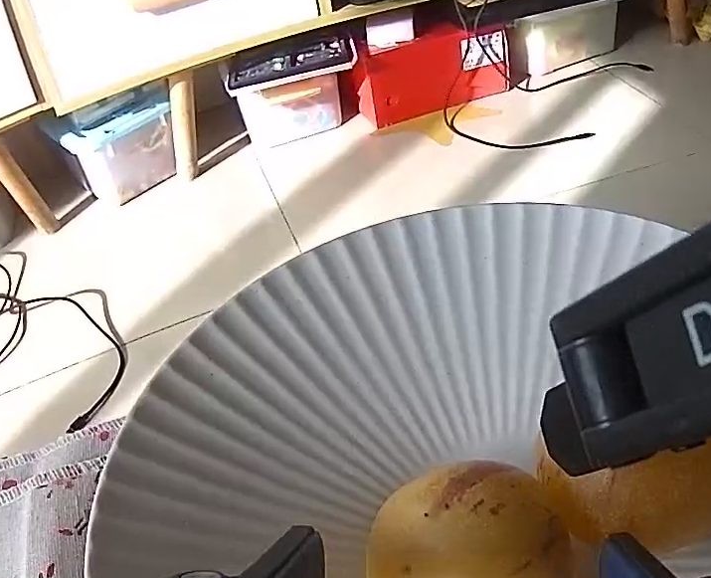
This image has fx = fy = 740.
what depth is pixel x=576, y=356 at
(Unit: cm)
9.2
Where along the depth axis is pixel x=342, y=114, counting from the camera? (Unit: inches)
43.8
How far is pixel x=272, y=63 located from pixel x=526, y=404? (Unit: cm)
87.6
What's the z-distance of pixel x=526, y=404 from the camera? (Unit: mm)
216
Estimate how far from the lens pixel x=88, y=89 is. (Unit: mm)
910
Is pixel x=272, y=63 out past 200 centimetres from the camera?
No
